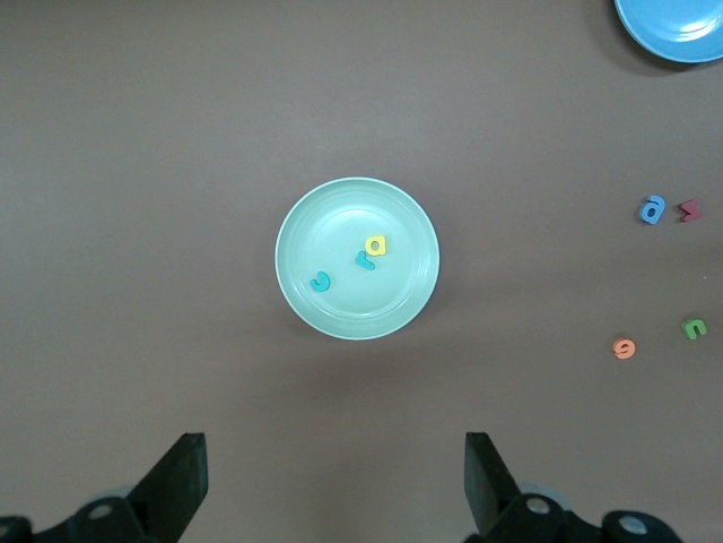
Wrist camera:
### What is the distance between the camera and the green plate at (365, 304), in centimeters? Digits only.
55.3

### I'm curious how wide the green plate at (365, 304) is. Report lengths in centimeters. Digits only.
19.6

